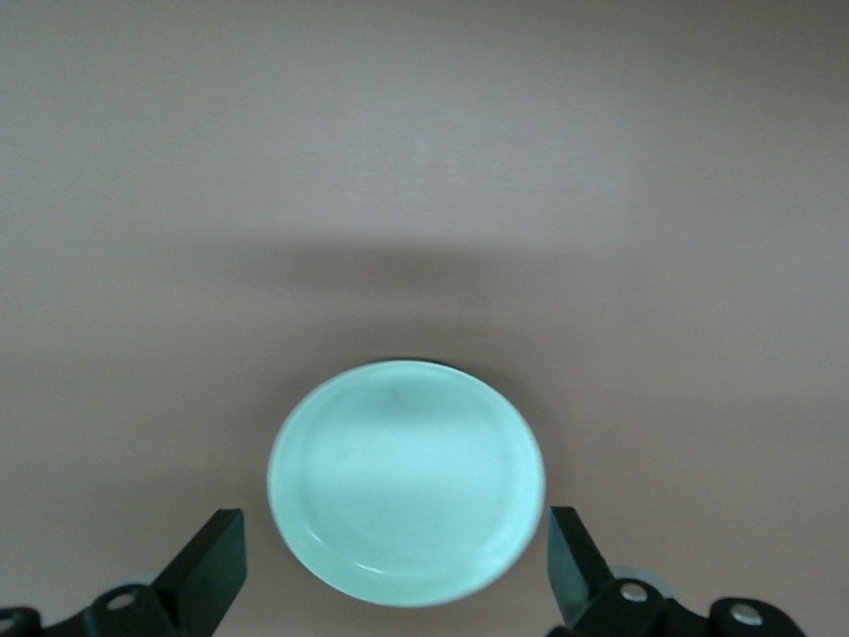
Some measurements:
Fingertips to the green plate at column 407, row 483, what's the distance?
About 21cm.

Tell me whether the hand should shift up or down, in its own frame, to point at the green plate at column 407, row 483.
Down.

